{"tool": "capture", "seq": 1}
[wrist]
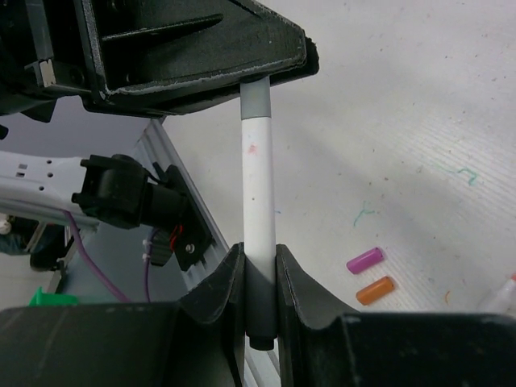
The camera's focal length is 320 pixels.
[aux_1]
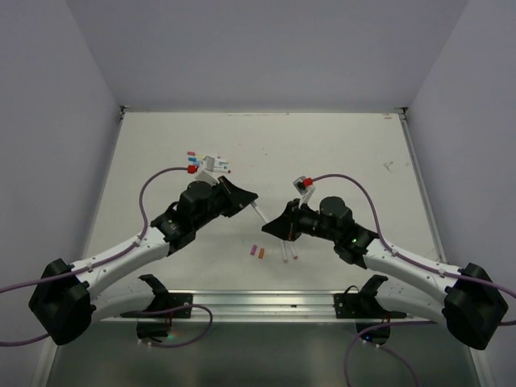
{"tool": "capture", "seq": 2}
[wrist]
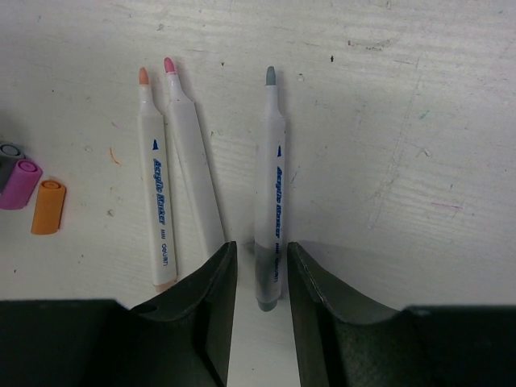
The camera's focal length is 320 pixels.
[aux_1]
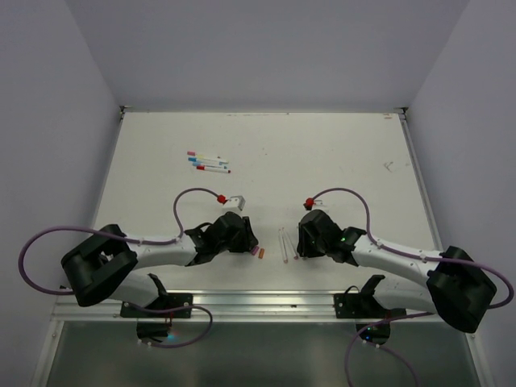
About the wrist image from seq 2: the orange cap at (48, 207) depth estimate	17.2 centimeters
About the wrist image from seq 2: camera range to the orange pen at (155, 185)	15.1 centimeters
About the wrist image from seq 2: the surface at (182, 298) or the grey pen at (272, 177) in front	the surface at (182, 298)
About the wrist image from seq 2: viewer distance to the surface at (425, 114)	12.3 centimeters
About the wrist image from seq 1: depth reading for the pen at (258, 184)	12.6 centimeters
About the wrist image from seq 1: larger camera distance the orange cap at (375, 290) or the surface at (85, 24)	the orange cap at (375, 290)
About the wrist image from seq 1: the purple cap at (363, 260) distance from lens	27.4 centimeters
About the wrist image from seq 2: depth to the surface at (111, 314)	3.5 centimeters
